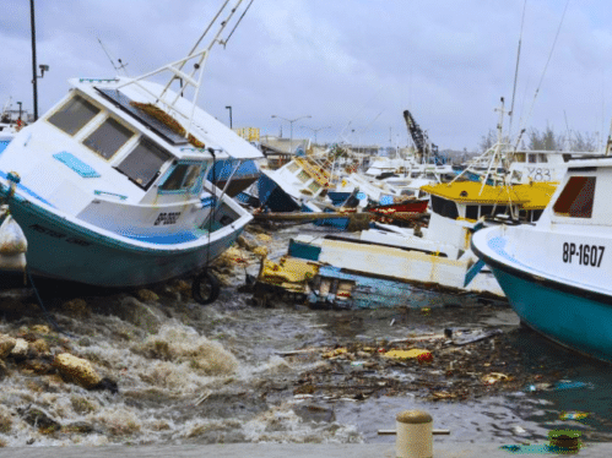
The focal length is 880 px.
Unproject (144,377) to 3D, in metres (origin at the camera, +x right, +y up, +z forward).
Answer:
(-2.01, -1.85, 11.20)

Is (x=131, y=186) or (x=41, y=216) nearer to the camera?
(x=41, y=216)

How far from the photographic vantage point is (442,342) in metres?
13.4

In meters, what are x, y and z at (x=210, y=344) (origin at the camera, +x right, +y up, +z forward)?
(-1.37, -1.67, 12.88)

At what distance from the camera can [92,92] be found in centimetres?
1524

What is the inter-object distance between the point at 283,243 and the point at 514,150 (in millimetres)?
13541

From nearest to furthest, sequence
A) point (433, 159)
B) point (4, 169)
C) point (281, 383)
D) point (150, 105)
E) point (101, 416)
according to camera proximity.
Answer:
1. point (101, 416)
2. point (281, 383)
3. point (4, 169)
4. point (150, 105)
5. point (433, 159)

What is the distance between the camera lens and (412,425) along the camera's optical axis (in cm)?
581

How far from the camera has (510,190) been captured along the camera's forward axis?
20037 mm

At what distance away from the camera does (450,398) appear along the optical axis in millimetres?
10133

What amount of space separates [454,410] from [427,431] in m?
3.92

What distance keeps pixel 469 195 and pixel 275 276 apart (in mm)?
6033

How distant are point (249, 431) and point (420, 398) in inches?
88.4

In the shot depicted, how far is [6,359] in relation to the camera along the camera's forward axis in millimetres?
10241

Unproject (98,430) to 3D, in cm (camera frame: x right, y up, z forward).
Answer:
(-203, -198, 887)

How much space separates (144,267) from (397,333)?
4.32 meters

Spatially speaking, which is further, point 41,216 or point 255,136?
point 255,136

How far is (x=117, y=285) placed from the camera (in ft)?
47.8

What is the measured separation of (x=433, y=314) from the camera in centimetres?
1618

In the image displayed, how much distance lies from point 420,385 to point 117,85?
8665mm

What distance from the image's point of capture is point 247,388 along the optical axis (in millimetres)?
10804

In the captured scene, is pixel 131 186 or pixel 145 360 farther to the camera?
pixel 131 186

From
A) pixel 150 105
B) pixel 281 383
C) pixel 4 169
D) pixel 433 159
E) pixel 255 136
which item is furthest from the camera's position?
pixel 433 159
